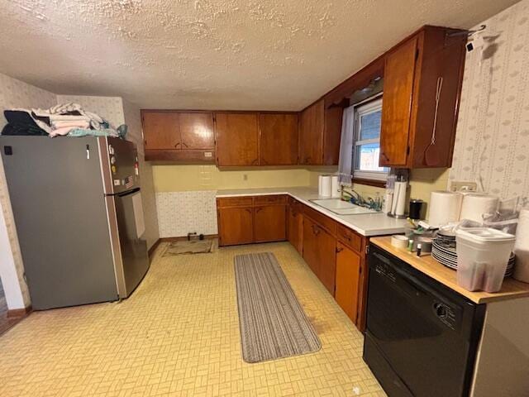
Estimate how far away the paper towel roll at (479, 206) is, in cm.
125.7
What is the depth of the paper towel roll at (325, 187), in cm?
300.4
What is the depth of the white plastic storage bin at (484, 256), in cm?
83.9
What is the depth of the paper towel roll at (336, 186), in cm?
295.9
